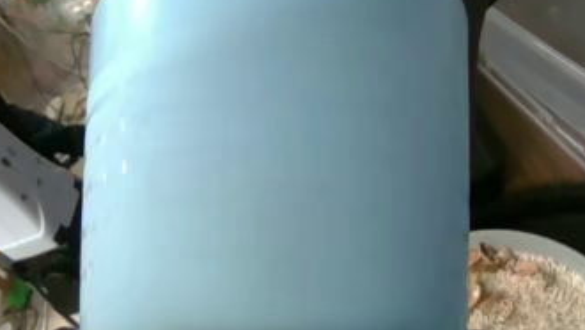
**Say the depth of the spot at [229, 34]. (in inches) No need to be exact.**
3 inches

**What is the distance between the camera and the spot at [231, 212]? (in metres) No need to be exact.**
0.07 metres

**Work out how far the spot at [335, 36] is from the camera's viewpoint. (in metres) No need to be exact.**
0.08 metres

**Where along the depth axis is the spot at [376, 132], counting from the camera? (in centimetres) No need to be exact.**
8 centimetres

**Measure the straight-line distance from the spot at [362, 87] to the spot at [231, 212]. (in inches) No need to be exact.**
1 inch

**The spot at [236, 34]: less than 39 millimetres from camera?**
no

